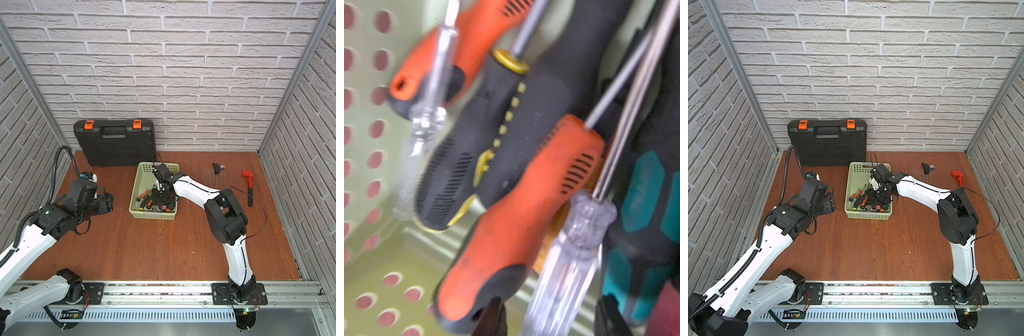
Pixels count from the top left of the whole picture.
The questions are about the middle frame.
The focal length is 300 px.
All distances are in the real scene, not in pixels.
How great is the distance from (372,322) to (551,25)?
0.478 ft

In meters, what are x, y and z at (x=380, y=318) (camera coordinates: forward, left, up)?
(0.157, 0.059, -0.064)

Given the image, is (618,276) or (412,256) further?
(412,256)

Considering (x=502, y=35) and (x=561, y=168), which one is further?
(x=502, y=35)

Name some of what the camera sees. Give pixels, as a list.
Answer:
- screwdriver [563, 284]

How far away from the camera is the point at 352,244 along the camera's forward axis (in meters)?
0.164

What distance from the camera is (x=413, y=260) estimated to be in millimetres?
183

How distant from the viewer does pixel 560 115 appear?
10.1 centimetres

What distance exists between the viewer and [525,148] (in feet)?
0.352

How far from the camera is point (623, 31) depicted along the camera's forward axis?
100 millimetres

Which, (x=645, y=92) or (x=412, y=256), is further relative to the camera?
(x=412, y=256)

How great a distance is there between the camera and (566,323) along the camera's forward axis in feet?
0.344

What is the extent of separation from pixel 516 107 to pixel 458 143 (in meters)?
0.032

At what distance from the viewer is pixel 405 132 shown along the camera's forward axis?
0.543ft

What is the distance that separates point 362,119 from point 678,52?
0.130 m

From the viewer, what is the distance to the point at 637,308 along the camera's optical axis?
96 mm

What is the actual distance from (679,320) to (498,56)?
4.02 inches

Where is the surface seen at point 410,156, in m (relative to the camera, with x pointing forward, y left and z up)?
(0.163, 0.050, 0.006)
